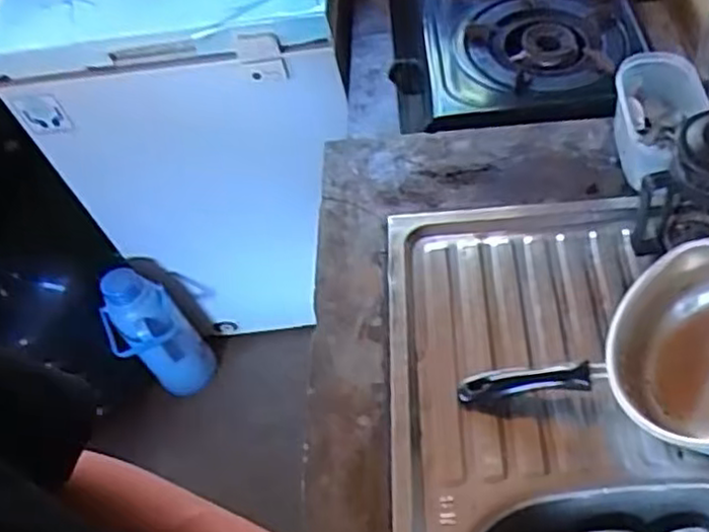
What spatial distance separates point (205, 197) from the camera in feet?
4.949

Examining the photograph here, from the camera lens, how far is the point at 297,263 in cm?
164.2

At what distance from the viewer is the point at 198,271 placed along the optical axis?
66.66 inches

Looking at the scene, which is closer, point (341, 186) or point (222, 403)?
point (341, 186)

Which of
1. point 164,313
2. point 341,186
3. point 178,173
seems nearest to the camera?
point 341,186

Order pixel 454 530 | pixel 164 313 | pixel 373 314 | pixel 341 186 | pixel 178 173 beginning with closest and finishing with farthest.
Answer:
pixel 454 530, pixel 373 314, pixel 341 186, pixel 178 173, pixel 164 313

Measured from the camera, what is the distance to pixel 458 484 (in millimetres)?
611

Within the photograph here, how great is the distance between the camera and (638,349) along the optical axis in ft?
2.102

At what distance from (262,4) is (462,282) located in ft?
2.161

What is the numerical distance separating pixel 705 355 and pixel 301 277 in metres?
1.141

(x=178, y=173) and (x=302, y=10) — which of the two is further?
(x=178, y=173)

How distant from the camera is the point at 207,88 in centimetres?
125.9

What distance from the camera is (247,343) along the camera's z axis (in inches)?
74.07

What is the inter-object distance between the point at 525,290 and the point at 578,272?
2.57 inches

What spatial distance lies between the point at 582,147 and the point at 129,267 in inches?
44.76

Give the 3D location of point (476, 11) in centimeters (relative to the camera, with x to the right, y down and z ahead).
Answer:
(19.4, -39.1, 109.8)

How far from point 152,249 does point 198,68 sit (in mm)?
539

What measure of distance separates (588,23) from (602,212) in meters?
0.399

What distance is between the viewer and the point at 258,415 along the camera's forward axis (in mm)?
1741

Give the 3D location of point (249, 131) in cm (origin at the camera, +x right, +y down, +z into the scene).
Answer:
(-17.8, -23.9, 133.9)

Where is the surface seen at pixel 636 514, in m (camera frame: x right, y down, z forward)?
(0.263, 0.232, 0.609)

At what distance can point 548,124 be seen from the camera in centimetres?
88.3

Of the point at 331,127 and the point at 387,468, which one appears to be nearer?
the point at 387,468
